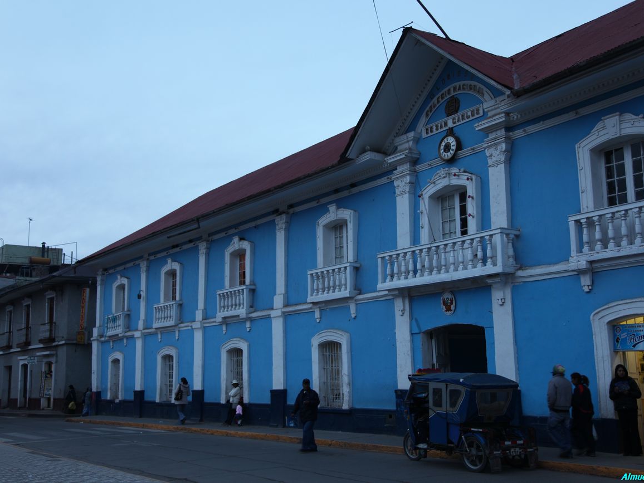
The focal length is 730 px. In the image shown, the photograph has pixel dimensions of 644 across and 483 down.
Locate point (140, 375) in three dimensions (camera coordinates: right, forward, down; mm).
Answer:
(-6901, 27631, 5073)

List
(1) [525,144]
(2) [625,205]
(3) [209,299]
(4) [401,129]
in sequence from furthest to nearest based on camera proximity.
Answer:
1. (3) [209,299]
2. (4) [401,129]
3. (1) [525,144]
4. (2) [625,205]

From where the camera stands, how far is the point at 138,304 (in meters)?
28.4

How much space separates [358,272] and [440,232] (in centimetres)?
287

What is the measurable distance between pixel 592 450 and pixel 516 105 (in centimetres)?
658

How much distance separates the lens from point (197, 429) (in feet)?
69.7

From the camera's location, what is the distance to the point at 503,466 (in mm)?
11961

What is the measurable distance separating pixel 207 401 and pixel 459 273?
11.8 metres

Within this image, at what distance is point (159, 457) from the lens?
48.0ft

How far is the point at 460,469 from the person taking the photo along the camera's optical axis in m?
11.7

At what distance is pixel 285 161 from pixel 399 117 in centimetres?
960

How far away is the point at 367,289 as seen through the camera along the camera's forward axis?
18103mm

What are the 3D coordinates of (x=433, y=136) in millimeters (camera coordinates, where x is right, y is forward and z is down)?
(2555, 16705, -2421)

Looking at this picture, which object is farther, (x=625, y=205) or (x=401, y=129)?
(x=401, y=129)

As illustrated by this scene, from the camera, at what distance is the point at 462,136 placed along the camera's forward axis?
1593cm

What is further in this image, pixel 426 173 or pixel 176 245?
pixel 176 245

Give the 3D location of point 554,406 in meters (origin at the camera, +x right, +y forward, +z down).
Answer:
(3.90, 12.18, 2.78)

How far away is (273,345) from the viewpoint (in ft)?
68.8

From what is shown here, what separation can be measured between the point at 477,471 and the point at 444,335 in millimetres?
5535

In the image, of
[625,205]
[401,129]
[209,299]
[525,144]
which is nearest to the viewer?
[625,205]

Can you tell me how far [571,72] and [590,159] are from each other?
1685mm

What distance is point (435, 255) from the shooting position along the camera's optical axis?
15565 millimetres

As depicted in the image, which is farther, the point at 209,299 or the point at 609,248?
the point at 209,299
